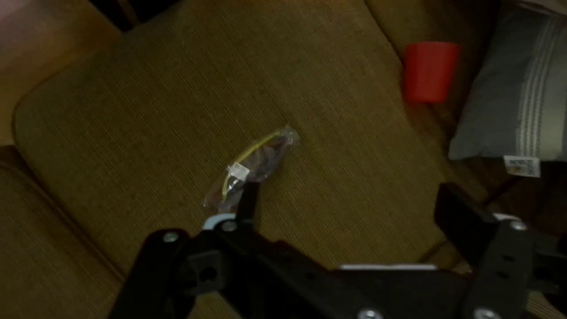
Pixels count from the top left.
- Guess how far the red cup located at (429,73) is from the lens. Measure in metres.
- approx. 0.479 m
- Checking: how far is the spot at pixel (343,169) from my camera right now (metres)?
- approx. 0.487 m
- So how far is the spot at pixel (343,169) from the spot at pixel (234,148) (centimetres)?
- approx. 16.6 cm
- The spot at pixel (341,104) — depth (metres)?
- approx. 0.493 m
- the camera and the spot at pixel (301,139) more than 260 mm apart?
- yes
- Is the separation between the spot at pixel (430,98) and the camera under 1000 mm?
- yes
